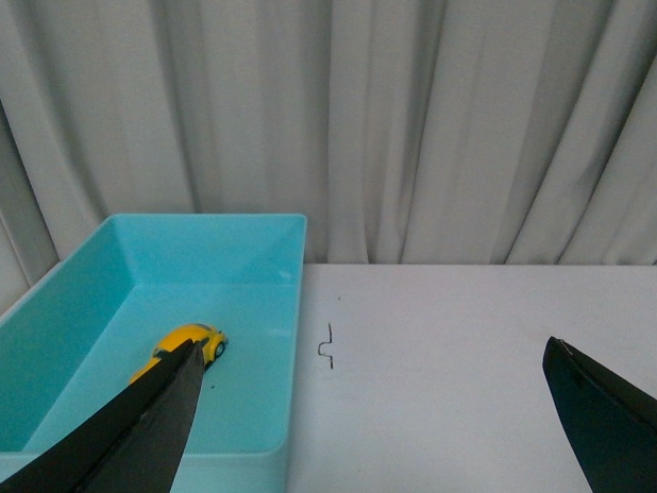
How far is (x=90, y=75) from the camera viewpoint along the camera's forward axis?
47.4 centimetres

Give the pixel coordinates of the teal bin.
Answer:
[288, 312]

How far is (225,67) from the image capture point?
0.458 metres

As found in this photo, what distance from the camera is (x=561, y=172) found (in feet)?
1.720

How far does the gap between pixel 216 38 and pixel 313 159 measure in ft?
0.559

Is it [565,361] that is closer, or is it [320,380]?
[565,361]

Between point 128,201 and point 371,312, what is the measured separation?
13.76 inches

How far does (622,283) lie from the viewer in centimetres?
58.1

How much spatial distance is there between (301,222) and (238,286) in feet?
0.412

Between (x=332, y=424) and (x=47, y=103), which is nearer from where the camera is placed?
(x=332, y=424)

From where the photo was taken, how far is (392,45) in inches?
17.77

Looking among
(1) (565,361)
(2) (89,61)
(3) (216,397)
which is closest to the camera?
(1) (565,361)

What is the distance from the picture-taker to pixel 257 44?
44.6cm

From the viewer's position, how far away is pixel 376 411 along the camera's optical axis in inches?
15.62

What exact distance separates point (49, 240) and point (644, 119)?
765mm

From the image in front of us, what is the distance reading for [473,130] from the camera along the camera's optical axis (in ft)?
1.611

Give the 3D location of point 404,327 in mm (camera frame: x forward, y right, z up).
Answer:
(499, 90, -96)

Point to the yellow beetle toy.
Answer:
(188,333)

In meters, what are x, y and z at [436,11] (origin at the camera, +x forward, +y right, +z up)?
(0.451, 0.115, 0.250)
